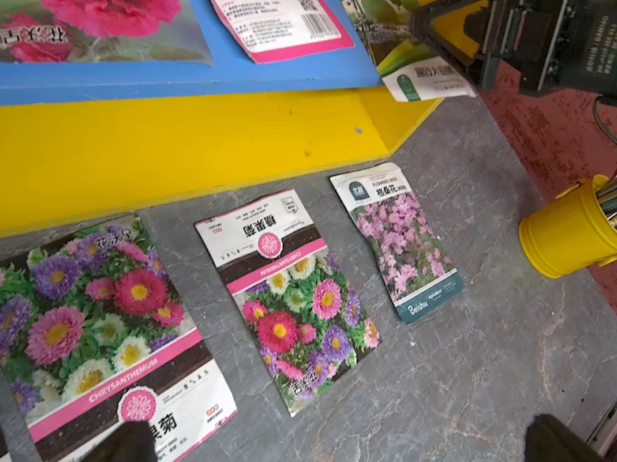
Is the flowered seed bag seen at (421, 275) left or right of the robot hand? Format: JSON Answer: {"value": "right"}
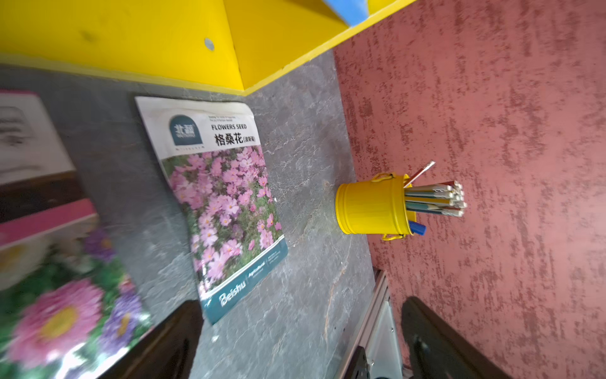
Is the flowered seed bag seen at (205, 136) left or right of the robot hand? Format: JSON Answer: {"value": "left"}
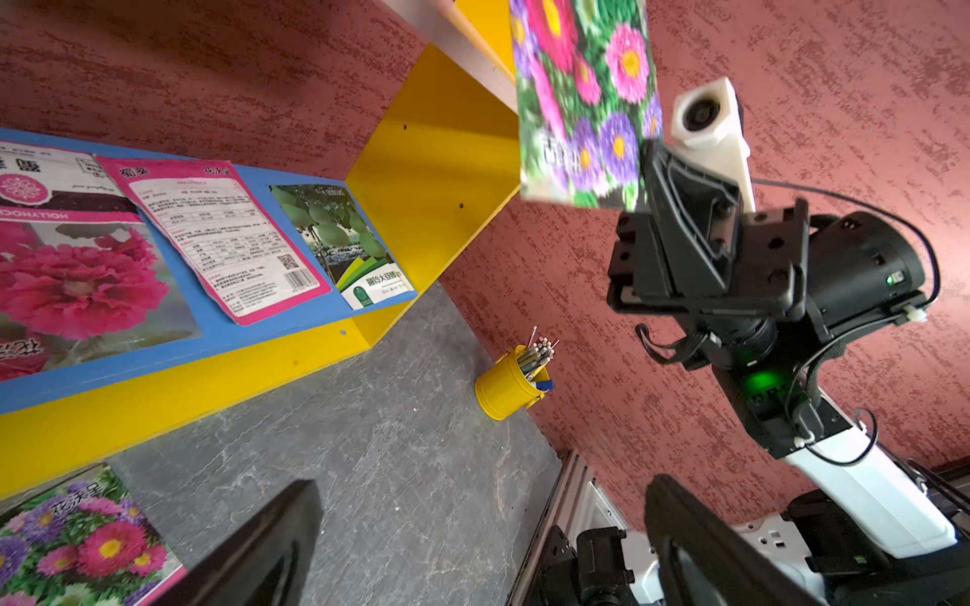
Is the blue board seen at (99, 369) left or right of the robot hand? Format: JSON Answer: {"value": "left"}
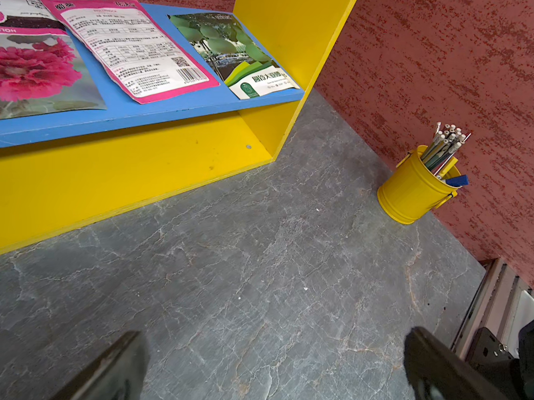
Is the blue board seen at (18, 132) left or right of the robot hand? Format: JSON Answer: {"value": "left"}
